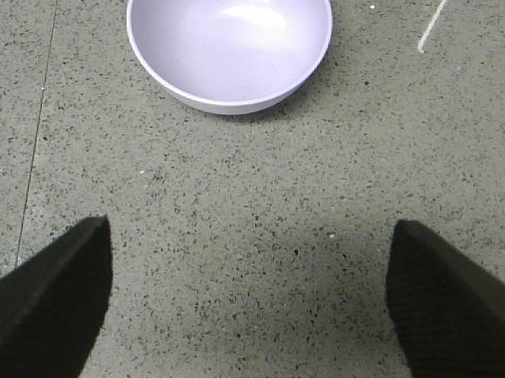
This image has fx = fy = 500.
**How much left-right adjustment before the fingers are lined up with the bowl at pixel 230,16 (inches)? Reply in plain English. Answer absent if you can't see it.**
Close to 0.6 inches left.

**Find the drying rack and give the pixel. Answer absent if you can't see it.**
absent

